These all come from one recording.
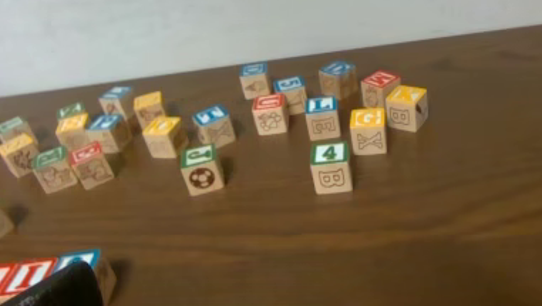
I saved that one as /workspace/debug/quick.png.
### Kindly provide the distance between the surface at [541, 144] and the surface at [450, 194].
10.0 centimetres

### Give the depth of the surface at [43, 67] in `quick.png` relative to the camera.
68.3 centimetres

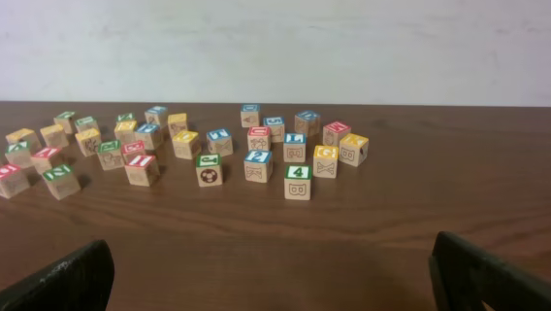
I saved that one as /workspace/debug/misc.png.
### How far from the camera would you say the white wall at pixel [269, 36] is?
56.4 centimetres

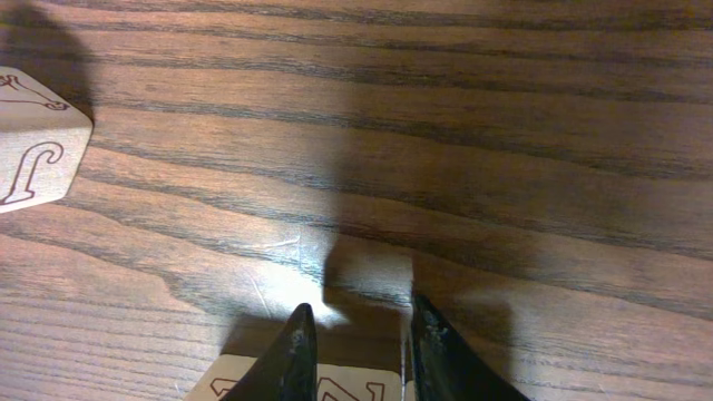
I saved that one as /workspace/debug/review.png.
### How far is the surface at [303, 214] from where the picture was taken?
10.2 centimetres

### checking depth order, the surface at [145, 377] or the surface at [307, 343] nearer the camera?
the surface at [307, 343]

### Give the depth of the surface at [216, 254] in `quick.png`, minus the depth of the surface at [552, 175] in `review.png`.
26.2 centimetres

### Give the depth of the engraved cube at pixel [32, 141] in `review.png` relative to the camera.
9.1 centimetres

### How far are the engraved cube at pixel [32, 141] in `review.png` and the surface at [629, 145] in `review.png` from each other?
14.7 centimetres

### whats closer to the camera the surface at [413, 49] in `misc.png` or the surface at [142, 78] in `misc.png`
the surface at [413, 49] in `misc.png`

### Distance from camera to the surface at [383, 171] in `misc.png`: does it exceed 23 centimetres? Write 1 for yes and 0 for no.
1

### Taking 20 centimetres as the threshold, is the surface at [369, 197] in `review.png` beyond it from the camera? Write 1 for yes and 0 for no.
0

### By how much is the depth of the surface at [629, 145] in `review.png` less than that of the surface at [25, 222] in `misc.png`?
27.2 centimetres

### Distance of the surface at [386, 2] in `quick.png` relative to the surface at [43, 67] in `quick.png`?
48.7 centimetres

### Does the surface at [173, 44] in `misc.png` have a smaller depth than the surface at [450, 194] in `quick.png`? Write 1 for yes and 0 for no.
0

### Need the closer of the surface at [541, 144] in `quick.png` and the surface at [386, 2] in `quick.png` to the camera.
the surface at [541, 144] in `quick.png`

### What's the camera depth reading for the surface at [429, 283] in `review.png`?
10.0 centimetres

